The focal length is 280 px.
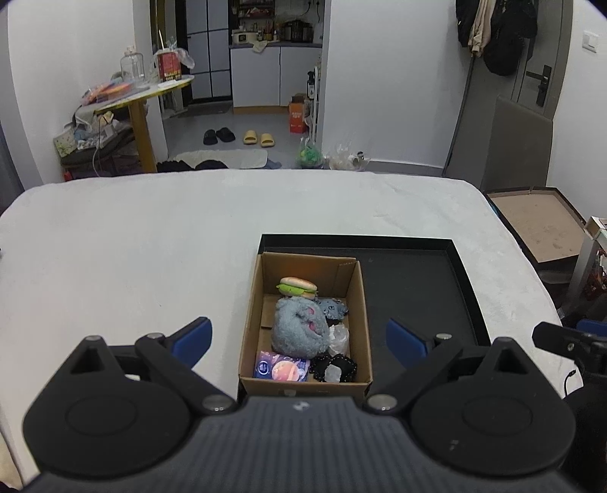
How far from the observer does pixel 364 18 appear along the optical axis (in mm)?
1119

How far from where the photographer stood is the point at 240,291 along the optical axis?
50.2 centimetres

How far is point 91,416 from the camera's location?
4.3 cm

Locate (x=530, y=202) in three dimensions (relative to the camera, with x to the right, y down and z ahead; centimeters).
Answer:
(82.3, -17.9, 74.2)

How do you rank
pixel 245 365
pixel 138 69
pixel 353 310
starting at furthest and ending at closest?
pixel 138 69
pixel 353 310
pixel 245 365

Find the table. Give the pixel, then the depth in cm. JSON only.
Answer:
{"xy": [151, 242], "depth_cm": 58.6}

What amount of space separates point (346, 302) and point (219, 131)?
2.082m

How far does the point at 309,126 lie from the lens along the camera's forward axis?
6.789ft

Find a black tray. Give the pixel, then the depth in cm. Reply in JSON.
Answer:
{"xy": [424, 288], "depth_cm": 50.6}

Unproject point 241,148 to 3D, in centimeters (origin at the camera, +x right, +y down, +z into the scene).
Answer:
(-43.5, -77.6, 198.3)

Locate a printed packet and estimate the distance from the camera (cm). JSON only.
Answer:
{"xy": [282, 370], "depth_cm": 35.8}

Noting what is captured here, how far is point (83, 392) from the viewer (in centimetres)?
5.0

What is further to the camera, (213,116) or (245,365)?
(213,116)

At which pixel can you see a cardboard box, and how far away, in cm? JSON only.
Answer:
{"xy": [362, 303], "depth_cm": 37.2}

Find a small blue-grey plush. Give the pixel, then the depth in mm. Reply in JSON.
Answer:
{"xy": [333, 308], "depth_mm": 429}

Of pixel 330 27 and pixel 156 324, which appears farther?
pixel 330 27

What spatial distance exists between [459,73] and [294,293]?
1792 mm

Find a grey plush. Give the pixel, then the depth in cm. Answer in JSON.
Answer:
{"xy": [299, 328], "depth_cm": 36.4}

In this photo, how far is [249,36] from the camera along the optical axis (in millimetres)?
2086

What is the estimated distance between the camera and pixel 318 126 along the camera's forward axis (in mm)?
1704

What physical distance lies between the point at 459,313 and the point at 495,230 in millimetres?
349

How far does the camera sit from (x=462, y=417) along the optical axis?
1.89 inches

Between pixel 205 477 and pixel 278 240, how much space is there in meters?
0.535
